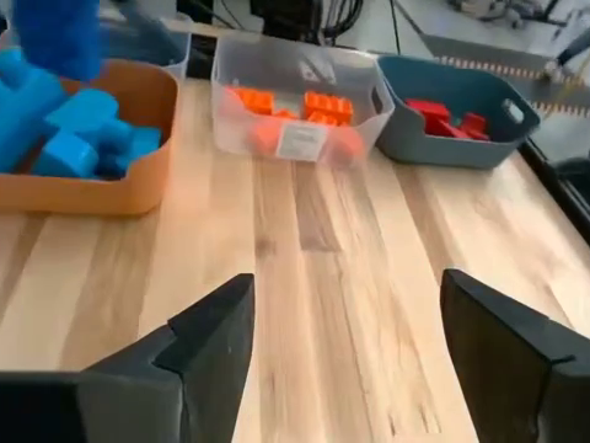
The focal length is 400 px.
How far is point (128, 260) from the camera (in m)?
0.326
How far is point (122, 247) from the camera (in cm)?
33.2
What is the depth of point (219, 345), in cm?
7.8
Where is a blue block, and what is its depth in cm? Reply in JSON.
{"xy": [68, 159], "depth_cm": 30.7}
